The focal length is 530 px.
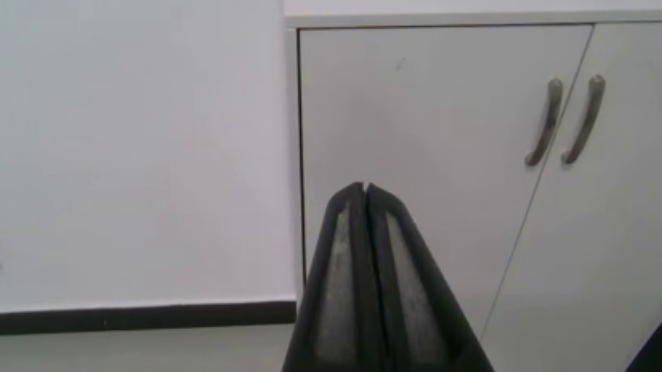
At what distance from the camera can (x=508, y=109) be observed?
48.7 cm

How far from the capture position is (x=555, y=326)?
0.724 meters

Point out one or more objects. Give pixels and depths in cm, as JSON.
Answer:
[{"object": "white cabinet", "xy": [435, 106], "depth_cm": 47.6}]

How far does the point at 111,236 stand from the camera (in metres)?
0.913

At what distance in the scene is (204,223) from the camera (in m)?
0.913

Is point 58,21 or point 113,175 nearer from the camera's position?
point 58,21

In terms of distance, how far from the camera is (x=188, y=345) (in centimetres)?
104.7

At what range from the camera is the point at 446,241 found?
0.592 m

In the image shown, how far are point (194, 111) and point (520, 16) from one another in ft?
1.608

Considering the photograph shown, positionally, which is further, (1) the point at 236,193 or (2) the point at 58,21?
(1) the point at 236,193

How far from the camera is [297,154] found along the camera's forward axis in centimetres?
48.5

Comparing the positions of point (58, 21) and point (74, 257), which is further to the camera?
point (74, 257)

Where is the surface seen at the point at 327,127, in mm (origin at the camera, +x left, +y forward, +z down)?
(4, 473, -51)

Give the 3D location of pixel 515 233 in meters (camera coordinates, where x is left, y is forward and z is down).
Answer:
(-0.208, 0.599, 0.054)

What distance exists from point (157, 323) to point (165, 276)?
0.446 feet

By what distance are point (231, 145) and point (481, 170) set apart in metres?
0.419

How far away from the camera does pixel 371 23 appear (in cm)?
41.9

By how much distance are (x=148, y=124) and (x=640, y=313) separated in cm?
74.4
